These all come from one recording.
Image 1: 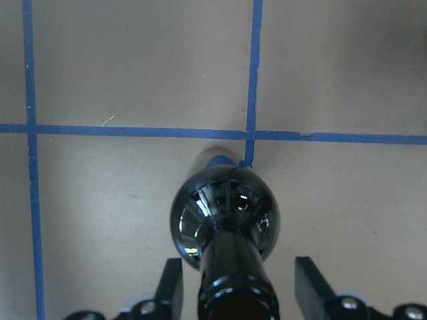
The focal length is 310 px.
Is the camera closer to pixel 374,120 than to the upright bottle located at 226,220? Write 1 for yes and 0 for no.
0

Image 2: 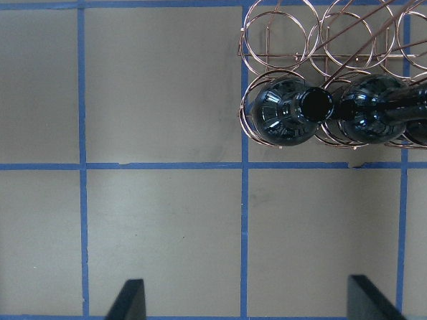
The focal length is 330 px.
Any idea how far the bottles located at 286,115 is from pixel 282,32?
approximately 24 cm

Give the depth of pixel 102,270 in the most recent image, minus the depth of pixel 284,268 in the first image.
15 cm

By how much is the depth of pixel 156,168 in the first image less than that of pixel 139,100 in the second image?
15 cm

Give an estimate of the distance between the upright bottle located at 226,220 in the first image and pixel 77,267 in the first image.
approximately 27 cm

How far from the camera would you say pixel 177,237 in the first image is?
approximately 19 cm

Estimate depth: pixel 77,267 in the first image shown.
approximately 36 cm

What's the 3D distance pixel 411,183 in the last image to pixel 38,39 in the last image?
approximately 60 cm

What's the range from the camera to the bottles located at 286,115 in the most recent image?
approximately 30 cm

